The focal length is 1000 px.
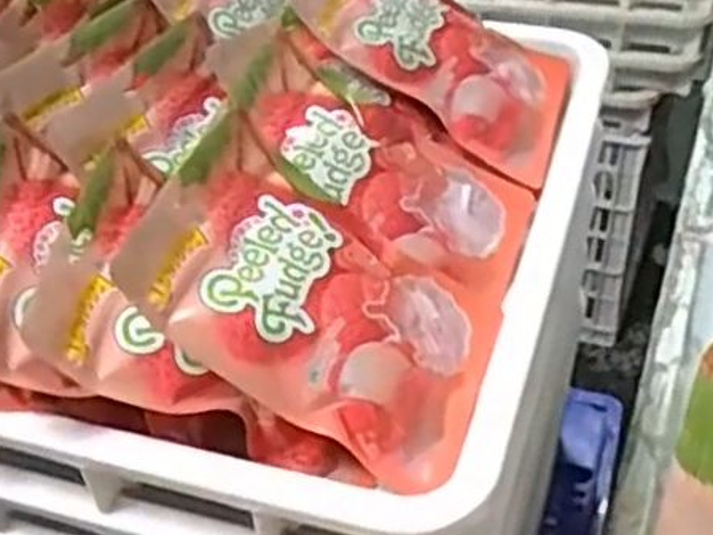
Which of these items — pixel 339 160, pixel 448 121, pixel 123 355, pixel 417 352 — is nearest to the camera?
pixel 123 355

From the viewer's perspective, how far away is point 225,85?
0.658m

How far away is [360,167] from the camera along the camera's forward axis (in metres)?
0.627

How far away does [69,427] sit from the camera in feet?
1.739

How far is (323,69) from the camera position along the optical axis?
0.689 meters

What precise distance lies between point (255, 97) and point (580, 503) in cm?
58.6

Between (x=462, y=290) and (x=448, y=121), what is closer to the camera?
(x=462, y=290)

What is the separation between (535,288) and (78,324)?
0.259m

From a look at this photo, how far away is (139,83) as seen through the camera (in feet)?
2.017

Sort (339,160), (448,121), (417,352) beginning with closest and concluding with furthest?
1. (417,352)
2. (339,160)
3. (448,121)

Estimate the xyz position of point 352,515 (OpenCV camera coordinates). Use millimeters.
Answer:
(-2, 122, 484)

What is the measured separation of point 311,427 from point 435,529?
0.089m

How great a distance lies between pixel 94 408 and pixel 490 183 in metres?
0.321

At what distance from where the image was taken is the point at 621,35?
1.371 m

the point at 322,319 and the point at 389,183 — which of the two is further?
the point at 389,183

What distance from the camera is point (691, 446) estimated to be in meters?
0.612

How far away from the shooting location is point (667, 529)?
2.048 feet

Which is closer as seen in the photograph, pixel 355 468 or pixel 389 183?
pixel 355 468

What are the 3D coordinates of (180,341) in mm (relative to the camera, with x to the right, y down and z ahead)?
(-91, 38, 508)

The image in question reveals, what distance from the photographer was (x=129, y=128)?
0.592 m

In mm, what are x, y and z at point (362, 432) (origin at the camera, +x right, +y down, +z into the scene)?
(3, 88, 525)

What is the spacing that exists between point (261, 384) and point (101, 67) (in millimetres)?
246

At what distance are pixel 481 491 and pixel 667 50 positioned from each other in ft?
3.401
